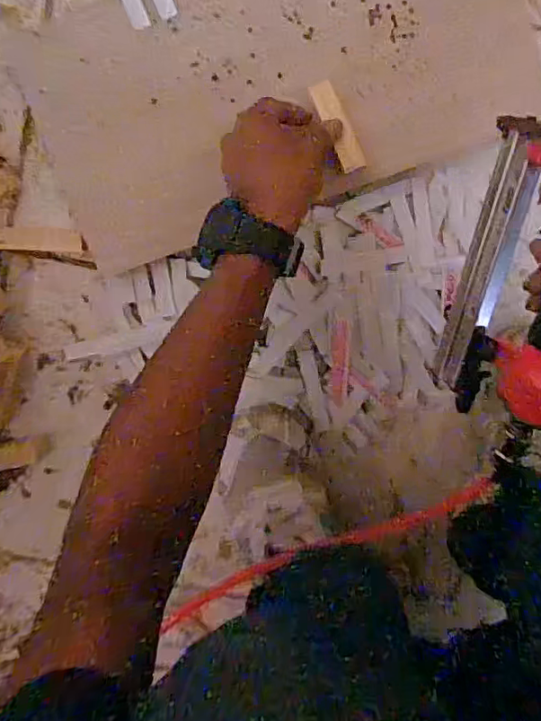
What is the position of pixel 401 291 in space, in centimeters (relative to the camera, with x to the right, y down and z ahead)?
(12.0, -6.5, 46.9)

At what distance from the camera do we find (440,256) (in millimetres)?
463

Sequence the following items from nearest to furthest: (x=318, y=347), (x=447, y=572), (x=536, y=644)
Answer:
(x=536, y=644) < (x=447, y=572) < (x=318, y=347)

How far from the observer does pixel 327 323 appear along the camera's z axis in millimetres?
475

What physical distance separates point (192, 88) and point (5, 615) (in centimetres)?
52.3

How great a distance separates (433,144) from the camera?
432 mm

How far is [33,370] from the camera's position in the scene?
544 mm

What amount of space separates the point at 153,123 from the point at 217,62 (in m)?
0.074

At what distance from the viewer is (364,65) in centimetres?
40.3

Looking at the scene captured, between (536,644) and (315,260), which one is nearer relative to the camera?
(536,644)

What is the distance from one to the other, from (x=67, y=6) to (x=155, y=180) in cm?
15.9

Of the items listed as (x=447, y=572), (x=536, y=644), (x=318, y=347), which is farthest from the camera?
(x=318, y=347)

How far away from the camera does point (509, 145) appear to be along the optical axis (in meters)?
0.330

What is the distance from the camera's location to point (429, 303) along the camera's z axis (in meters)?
0.475

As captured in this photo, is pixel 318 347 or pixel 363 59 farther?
pixel 318 347

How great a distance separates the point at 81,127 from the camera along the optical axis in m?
0.447

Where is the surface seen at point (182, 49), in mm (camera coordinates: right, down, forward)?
(-71, -255, 407)

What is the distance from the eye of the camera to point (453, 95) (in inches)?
16.27

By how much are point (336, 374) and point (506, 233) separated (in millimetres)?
205

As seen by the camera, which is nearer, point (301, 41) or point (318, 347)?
point (301, 41)

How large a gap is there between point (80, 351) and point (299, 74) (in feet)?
1.050

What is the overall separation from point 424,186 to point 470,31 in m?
0.141

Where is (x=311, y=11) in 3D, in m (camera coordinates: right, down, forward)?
(0.033, -0.290, 0.394)
